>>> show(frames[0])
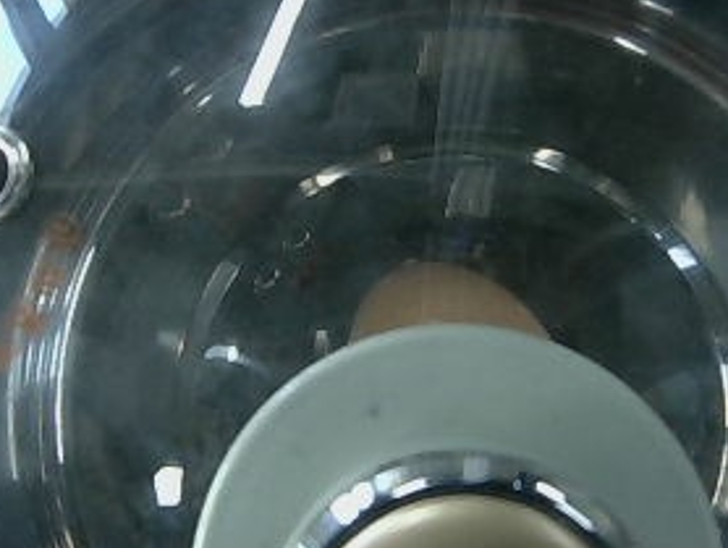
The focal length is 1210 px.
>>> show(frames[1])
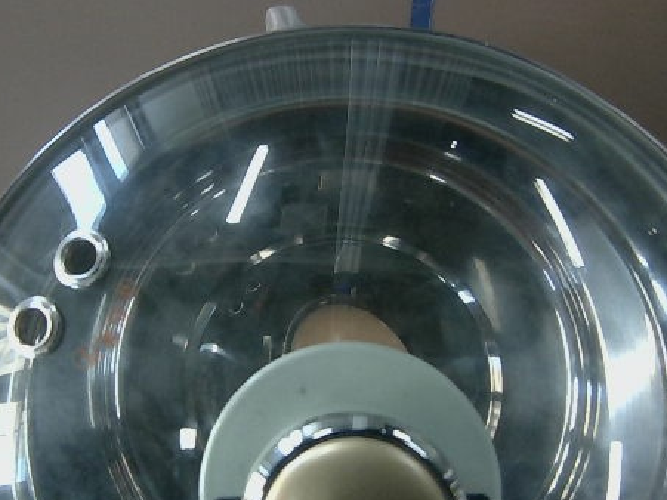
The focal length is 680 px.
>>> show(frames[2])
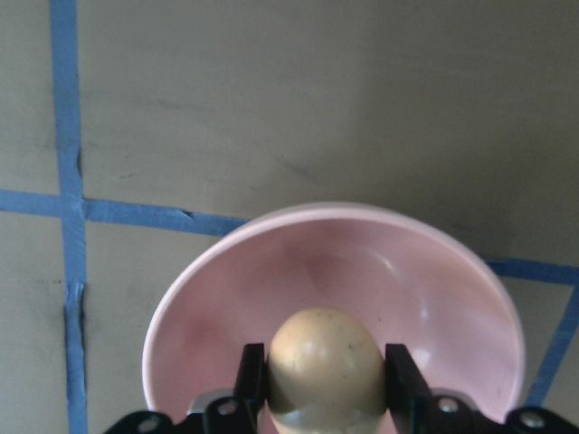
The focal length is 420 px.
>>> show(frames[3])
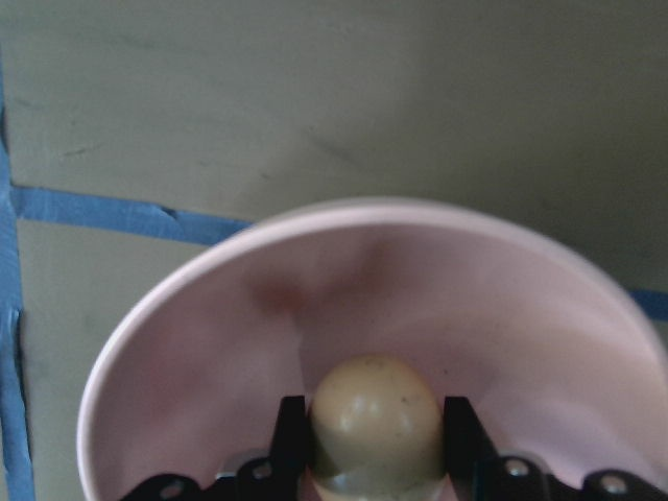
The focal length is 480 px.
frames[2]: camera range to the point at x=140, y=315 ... 19.2 cm
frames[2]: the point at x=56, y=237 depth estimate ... 17.9 cm
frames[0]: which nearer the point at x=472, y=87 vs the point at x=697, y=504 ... the point at x=697, y=504
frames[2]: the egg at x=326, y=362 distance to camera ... 13.4 cm
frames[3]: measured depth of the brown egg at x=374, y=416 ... 12.7 cm
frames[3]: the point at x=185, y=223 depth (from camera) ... 14.3 cm
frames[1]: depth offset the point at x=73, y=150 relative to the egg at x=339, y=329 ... -8.4 cm
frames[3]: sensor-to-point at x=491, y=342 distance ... 14.3 cm
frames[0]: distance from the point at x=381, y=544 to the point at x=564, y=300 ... 14.6 cm
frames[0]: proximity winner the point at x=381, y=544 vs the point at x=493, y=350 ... the point at x=381, y=544
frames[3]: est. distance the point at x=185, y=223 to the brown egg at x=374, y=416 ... 7.7 cm
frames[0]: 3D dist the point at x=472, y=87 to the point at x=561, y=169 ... 2.9 cm
